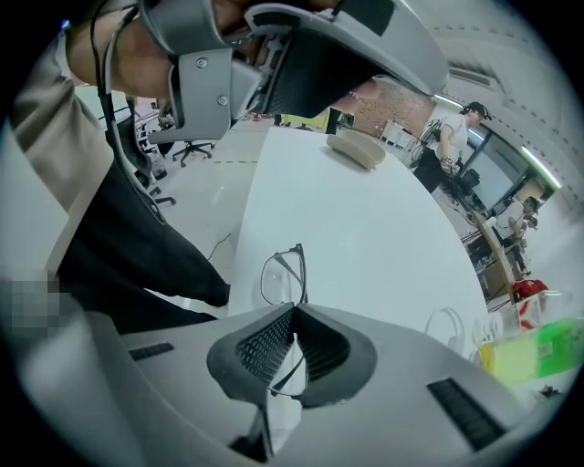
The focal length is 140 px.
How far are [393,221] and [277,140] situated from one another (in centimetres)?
39.9

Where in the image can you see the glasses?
(279, 276)

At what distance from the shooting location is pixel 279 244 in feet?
0.61

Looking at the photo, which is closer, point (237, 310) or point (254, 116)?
point (237, 310)

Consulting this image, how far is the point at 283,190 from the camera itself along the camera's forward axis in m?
0.25

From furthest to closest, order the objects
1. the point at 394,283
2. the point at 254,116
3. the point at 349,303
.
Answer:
1. the point at 254,116
2. the point at 394,283
3. the point at 349,303

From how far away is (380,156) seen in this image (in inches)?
14.25

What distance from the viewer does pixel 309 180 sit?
0.28 meters

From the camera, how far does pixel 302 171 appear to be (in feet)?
0.97

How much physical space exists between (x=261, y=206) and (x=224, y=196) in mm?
1327

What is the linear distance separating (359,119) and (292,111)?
5.43m

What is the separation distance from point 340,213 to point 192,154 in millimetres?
2598

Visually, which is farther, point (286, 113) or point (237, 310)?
point (237, 310)

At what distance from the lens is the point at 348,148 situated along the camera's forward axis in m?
0.33

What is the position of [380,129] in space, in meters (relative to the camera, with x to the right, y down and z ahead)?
(3.010, -3.774, 3.647)

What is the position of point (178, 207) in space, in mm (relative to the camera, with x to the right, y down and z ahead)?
(-1176, -300, 1149)

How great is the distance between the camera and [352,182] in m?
0.30

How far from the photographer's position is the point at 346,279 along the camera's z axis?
0.571ft
